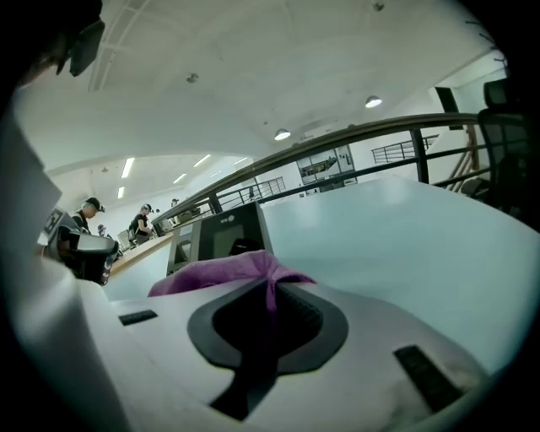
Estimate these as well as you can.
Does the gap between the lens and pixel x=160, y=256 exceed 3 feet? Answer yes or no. No
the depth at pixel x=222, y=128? Approximately 9.9 feet
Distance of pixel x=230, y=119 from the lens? Approximately 10.3 feet
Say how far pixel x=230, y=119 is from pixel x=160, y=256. Approximately 13.2 feet
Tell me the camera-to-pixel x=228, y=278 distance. Approximately 0.3 feet
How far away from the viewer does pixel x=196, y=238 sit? Approximately 0.5 feet
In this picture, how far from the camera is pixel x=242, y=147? Approximately 13.1 feet
